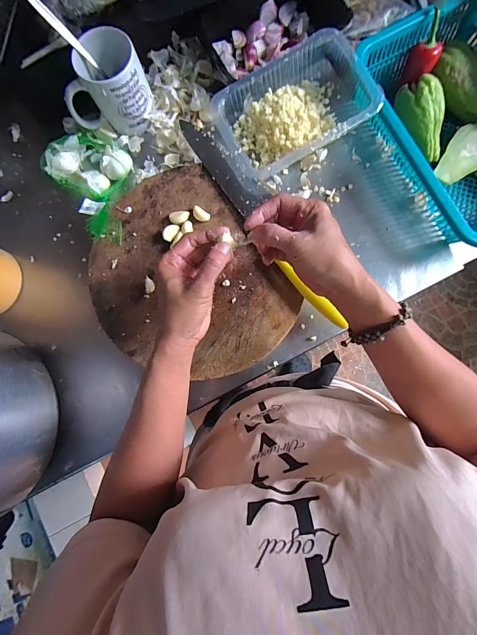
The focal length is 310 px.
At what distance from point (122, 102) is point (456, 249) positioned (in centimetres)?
50.0

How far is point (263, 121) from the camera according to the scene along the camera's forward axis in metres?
0.44

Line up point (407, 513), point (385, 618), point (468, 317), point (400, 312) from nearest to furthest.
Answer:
point (385, 618), point (407, 513), point (400, 312), point (468, 317)

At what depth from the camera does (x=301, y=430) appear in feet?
0.93

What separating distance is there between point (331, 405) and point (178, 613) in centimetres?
22.3

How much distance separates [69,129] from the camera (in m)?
0.47

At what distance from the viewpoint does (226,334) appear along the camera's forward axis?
1.316ft

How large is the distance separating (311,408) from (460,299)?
122.7 centimetres

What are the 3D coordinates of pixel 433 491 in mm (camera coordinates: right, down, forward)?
(109, 98, 172)

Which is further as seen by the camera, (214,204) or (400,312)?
(214,204)

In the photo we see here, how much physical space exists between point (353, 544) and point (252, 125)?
495 mm

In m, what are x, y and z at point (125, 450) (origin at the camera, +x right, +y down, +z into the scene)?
(-0.111, 0.131, 0.300)

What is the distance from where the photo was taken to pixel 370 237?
1.407 feet

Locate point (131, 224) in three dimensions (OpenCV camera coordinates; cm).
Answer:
(-15.0, -13.1, 43.0)

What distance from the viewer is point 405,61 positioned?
1.430 ft

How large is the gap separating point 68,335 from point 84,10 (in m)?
0.41

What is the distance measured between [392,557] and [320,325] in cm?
29.0

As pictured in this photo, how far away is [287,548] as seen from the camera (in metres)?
0.16

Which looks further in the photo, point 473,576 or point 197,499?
point 197,499

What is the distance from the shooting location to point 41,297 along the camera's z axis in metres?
0.46

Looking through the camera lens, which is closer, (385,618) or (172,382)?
(385,618)

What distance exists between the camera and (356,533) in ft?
0.54

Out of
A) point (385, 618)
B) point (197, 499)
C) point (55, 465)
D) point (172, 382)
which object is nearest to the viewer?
point (385, 618)
